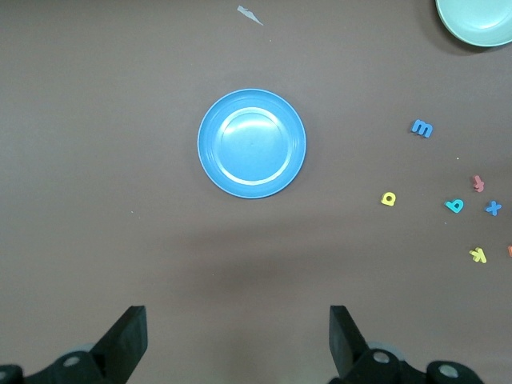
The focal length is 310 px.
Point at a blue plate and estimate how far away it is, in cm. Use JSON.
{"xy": [251, 138], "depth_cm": 58.4}
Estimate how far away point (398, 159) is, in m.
0.596
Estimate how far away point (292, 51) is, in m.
0.570
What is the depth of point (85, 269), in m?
0.625
